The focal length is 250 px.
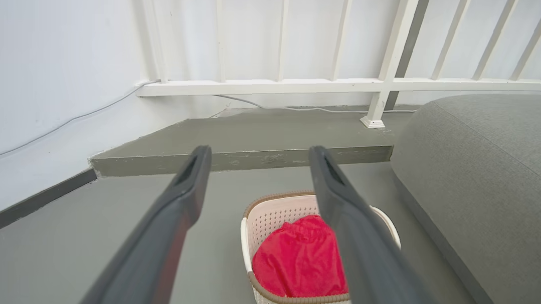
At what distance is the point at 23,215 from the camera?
0.610m

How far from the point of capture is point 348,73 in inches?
42.62

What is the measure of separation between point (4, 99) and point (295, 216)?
0.735 m

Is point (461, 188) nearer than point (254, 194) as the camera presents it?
Yes

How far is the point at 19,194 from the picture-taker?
23.40 inches

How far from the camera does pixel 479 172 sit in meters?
0.467

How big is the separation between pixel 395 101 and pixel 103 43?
1151 mm

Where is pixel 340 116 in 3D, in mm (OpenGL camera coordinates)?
(291, 152, -1040)

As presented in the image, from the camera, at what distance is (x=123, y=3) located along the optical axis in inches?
23.81

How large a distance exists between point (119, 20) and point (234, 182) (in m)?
0.576

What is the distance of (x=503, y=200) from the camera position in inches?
16.64

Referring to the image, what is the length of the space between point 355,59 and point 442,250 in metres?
0.783

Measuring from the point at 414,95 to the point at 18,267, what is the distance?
4.888 feet

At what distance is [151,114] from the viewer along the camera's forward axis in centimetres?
82.1

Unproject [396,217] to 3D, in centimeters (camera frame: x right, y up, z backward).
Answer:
(34.7, -18.0, -70.3)

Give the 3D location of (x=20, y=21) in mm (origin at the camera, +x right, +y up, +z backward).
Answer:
(-549, 287, -453)

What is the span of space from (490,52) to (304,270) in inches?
40.76

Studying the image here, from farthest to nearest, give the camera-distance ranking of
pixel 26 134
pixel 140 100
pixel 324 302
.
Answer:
pixel 140 100 → pixel 26 134 → pixel 324 302

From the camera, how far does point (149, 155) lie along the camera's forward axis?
0.751m

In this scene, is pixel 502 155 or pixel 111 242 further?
pixel 111 242

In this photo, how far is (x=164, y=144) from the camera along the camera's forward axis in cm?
80.2

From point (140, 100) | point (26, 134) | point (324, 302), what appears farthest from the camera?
point (140, 100)
